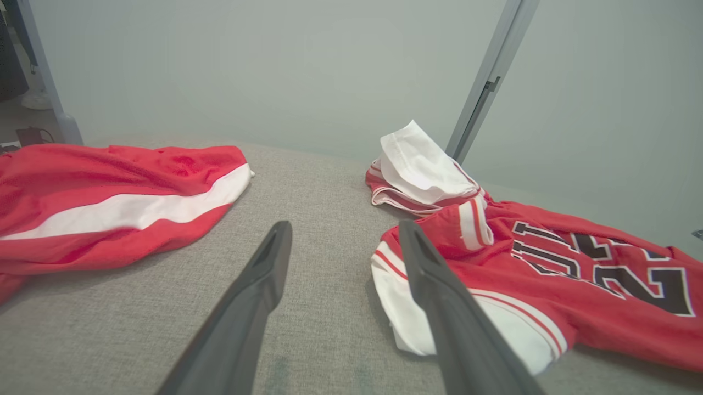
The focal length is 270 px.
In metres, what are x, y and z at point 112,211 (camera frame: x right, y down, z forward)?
(-0.166, 0.014, 0.184)

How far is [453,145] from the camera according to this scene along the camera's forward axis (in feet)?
2.212

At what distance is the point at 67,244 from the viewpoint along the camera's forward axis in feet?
0.498

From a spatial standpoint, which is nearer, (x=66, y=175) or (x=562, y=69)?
(x=66, y=175)

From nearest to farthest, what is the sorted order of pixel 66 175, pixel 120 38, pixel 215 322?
pixel 215 322
pixel 66 175
pixel 120 38

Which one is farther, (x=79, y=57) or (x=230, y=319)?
(x=79, y=57)

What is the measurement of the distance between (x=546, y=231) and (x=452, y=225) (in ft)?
0.411

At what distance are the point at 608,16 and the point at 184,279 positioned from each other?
83.7 cm

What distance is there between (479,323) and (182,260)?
196 mm

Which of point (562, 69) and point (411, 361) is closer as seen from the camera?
point (411, 361)

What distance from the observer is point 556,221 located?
0.268 m

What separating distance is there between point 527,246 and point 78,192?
0.361 m

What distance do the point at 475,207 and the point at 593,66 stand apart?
661 mm

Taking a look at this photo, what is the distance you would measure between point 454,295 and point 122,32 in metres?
0.730

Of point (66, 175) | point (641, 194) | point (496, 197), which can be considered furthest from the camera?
point (641, 194)

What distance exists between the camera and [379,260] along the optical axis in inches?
7.01

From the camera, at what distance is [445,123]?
0.642 metres

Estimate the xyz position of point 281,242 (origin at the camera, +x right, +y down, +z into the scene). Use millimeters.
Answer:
(-23, 17, 90)

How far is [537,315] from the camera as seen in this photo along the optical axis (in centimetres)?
17.2

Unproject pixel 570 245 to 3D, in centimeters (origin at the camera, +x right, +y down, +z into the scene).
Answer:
(20.5, 5.1, 24.5)

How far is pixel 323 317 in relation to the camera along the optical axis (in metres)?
0.173

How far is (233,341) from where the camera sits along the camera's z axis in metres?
0.062

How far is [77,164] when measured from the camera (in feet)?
0.613
